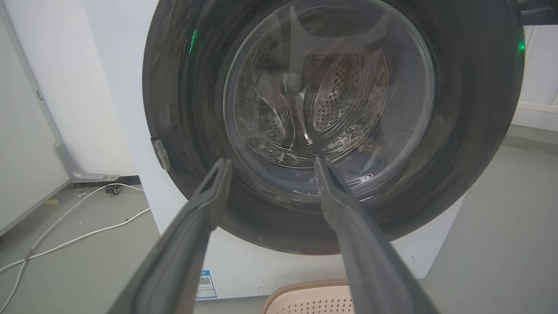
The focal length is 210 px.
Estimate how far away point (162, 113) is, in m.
0.278
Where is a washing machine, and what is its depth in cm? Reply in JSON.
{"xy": [371, 84], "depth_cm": 35.3}
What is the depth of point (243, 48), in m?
0.285
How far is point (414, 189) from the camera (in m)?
0.352
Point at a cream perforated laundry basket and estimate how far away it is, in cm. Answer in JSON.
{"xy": [314, 297], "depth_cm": 43.2}
